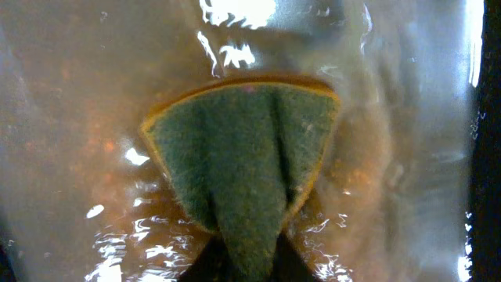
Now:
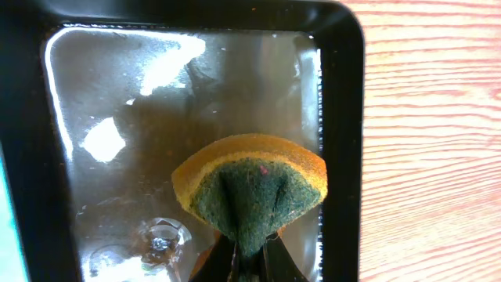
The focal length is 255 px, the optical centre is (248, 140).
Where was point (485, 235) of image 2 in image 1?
out of view
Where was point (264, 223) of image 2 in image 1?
moved
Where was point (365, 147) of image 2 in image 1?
out of view
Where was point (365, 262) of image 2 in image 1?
out of view
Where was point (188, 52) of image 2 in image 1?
out of view
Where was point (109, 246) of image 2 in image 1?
out of view
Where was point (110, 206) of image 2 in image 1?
[69, 254]
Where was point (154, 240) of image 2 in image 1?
out of view
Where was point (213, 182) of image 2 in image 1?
moved
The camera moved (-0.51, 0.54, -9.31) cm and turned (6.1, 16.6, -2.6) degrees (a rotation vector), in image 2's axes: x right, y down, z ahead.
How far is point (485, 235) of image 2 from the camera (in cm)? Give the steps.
In image 1: out of view, so can't triangulate
Estimated depth ≈ 29.3 cm
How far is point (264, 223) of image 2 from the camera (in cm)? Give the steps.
In image 1: it moved, so can't triangulate
Estimated depth ≈ 7.6 cm
